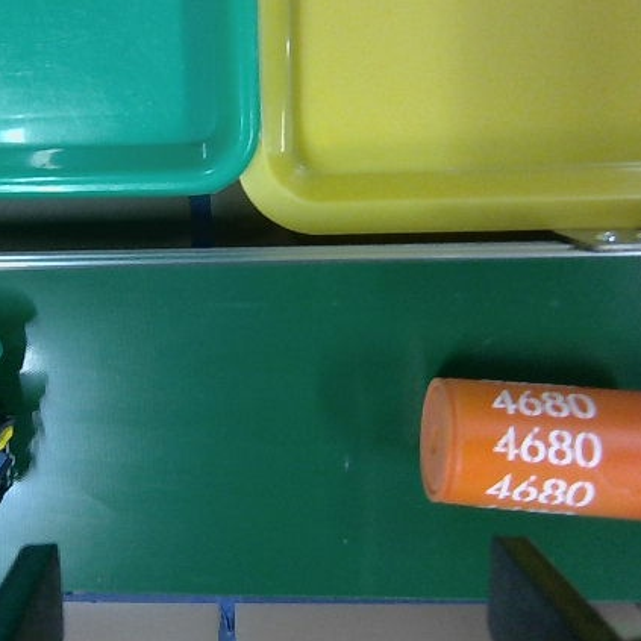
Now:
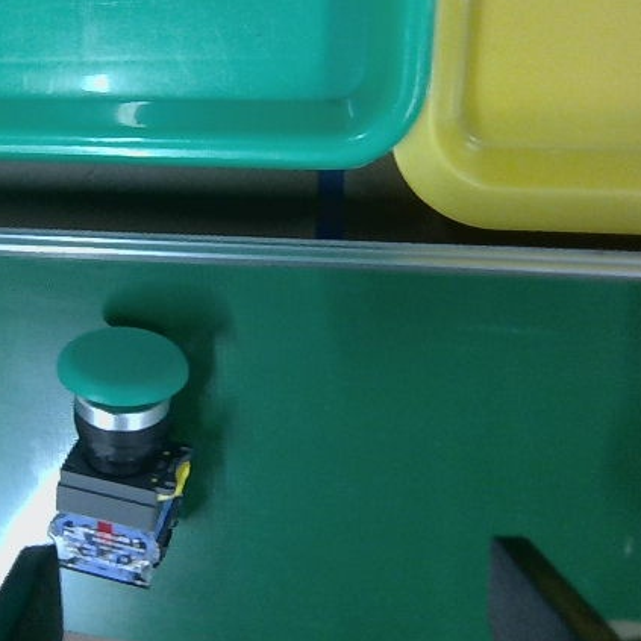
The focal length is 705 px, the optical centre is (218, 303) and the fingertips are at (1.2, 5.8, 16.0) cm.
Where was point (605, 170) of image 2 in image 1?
[397, 186]
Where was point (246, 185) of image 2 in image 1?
[135, 213]
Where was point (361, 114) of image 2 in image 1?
[212, 152]
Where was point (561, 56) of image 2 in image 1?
[362, 104]
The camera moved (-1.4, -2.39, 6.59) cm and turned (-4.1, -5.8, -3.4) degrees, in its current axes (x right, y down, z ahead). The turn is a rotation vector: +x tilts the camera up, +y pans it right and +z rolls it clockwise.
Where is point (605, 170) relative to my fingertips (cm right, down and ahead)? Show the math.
In image 1: (397, 186)
Lens distortion: small
Without the rotation = (397, 186) rotated by (4.1, 5.8, 3.4) degrees = (487, 142)
Shift in x = 487 − 605 = -118 px
Pixels from centre = 487 − 218 = 269 px
Depth = (focal length × move right − pixels from centre × move ahead) ÷ shift = (705 × (-1.4) − 269 × 6.59) ÷ (-118) = (-987 − 1772.71) ÷ (-118) = -2759.71 ÷ (-118) = 23.4 cm
Right of the camera = (x − centre x) × depth ÷ focal length = (605 − 218) × 23.4 ÷ 705 = 12.8 cm
Down from the camera = (y − centre y) × depth ÷ focal length = (170 − 303) × 23.4 ÷ 705 = -4.4 cm
Offset = (right, down, depth) − fingertips = (12.8, -4.4, 23.4) − (1.2, 5.8, 16.0) = (11.6, -10.2, 7.4) cm
If I closed now, would that point be between the fingertips? no
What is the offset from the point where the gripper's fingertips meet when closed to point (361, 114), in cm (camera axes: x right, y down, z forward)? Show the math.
In image 1: (212, 152)
Lens distortion: small
Without the rotation = (212, 152) rotated by (4.1, 5.8, 3.4) degrees = (295, 99)
Shift in x = 295 − 361 = -66 px
Pixels from centre = 295 − 218 = 77 px
Depth = (focal length × move right − pixels from centre × move ahead) ÷ shift = (705 × (-1.4) − 77 × 6.59) ÷ (-66) = (-987 − 507.43) ÷ (-66) = -1494.43 ÷ (-66) = 22.6 cm
Right of the camera = (x − centre x) × depth ÷ focal length = (361 − 218) × 22.6 ÷ 705 = 4.6 cm
Down from the camera = (y − centre y) × depth ÷ focal length = (114 − 303) × 22.6 ÷ 705 = -6.1 cm
Offset = (right, down, depth) − fingertips = (4.6, -6.1, 22.6) − (1.2, 5.8, 16.0) = (3.4, -11.9, 6.6) cm
If I closed now, would that point be between the fingertips? no
